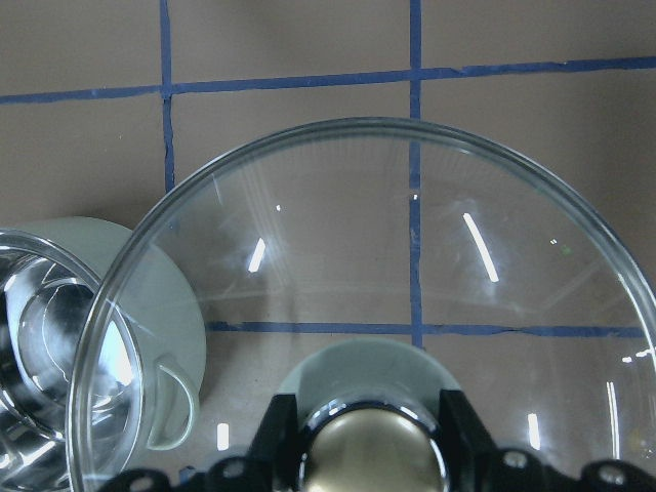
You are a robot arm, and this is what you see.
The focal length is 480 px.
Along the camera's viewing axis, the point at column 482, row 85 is 42.8 cm out.
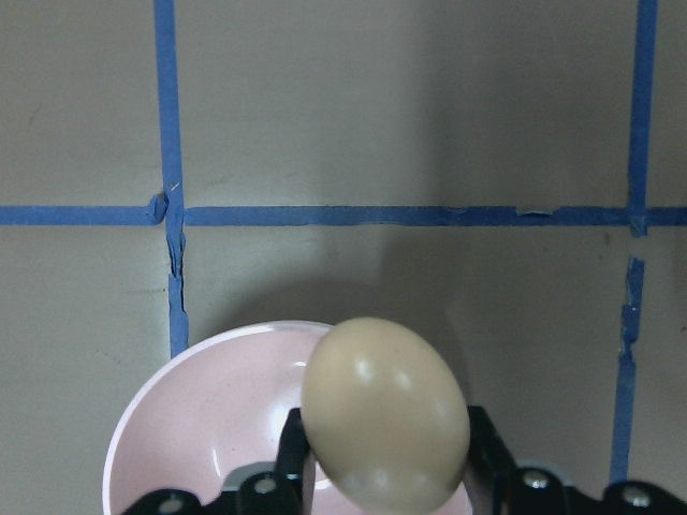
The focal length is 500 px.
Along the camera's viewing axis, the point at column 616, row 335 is 26.4 cm out.
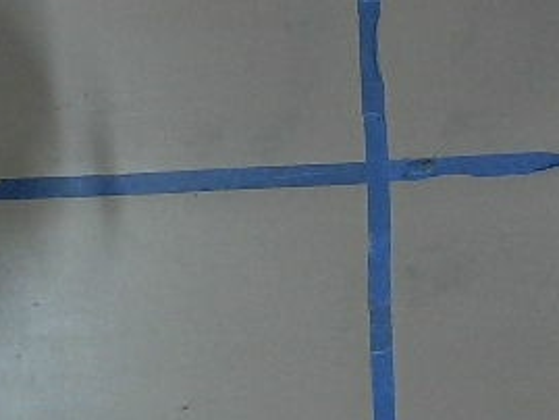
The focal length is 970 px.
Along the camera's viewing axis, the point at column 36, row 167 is 43.5 cm out.
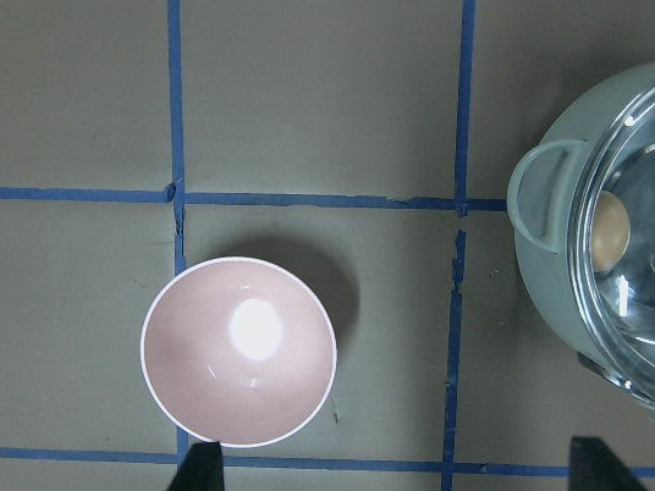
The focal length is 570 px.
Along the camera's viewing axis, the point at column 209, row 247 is 49.4 cm out.
